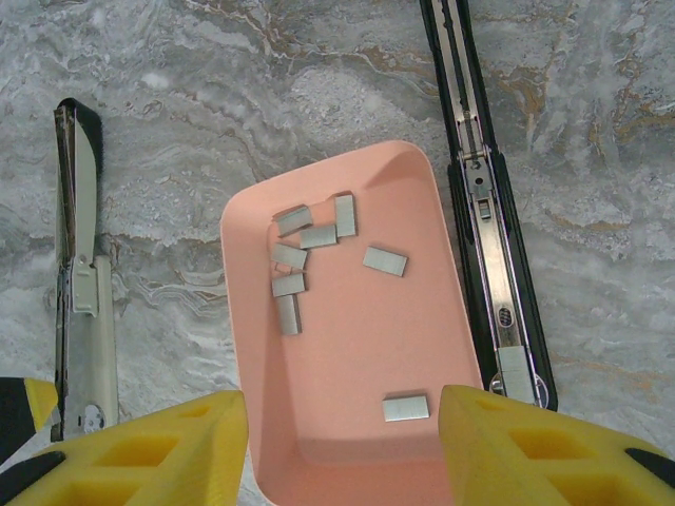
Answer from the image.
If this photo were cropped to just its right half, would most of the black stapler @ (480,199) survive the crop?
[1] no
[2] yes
2
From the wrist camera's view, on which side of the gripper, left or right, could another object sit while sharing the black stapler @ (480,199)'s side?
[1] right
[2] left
1
